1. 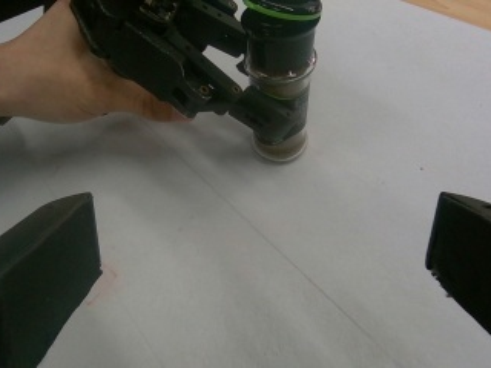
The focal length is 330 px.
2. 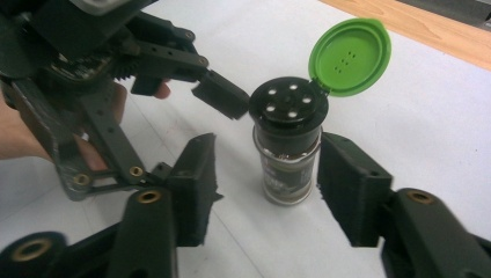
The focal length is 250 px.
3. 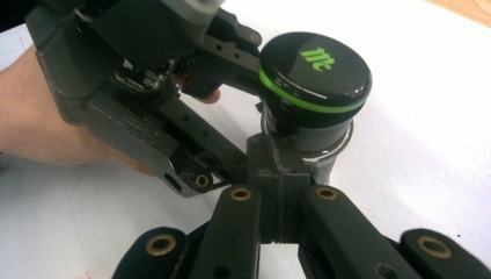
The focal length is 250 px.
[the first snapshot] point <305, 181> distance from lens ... 23.6 cm.
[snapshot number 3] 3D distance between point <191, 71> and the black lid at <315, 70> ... 5.7 cm.
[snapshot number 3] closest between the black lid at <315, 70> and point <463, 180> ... The black lid at <315, 70>.
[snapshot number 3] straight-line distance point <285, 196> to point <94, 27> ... 7.5 cm.
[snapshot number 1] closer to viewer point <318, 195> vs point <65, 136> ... Point <318, 195>.
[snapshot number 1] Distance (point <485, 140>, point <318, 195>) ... 13.1 cm.
